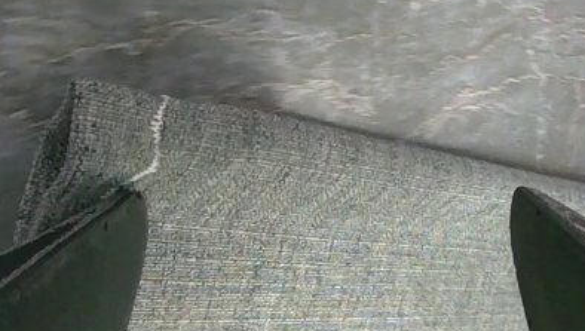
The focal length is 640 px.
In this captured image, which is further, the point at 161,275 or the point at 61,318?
the point at 161,275

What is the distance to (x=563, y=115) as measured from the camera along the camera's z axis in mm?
236

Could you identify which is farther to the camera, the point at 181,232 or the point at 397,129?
the point at 397,129

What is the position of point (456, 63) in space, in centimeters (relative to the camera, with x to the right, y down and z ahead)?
(5.2, -3.2, 19.8)

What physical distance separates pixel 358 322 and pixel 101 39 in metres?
0.121

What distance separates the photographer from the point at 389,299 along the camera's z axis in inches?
8.37

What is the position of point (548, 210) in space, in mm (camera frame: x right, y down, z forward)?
(50, 9, 122)

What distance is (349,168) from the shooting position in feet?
0.611

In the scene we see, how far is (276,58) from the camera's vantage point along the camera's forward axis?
164mm

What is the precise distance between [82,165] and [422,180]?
0.106 m

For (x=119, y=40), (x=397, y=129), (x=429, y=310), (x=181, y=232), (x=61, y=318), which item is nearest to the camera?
(x=61, y=318)

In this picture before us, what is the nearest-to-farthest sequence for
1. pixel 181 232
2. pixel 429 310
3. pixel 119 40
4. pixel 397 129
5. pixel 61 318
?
pixel 61 318, pixel 119 40, pixel 181 232, pixel 397 129, pixel 429 310

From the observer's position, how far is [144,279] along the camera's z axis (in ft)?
0.535

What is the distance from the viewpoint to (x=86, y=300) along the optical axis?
118 millimetres

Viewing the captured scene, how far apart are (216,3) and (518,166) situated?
0.134 meters

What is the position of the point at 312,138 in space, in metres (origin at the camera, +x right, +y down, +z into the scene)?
(0.006, -0.007, 0.176)

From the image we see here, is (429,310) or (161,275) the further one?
(429,310)

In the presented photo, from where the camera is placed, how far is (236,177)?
6.56 inches

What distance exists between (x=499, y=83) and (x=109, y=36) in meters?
0.131

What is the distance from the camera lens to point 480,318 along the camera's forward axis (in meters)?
0.244

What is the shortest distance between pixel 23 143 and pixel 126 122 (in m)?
0.022

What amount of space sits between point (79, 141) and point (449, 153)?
0.119 metres

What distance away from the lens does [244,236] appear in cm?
17.4
